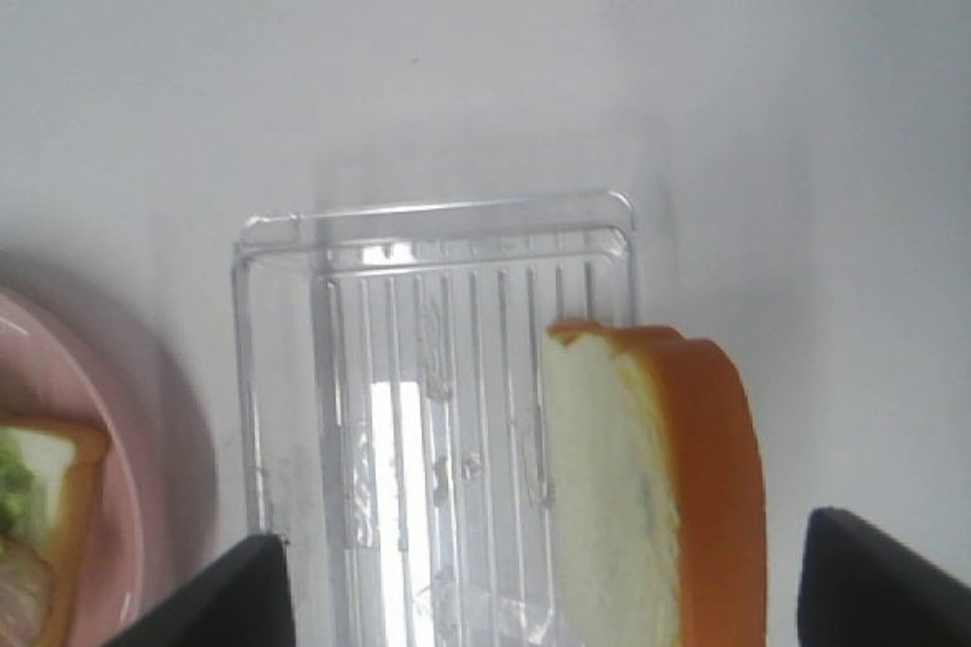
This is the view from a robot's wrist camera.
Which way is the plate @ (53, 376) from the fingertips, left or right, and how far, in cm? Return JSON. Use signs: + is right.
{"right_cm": -18.1}
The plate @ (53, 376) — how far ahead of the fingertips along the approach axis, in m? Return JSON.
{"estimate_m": 0.206}
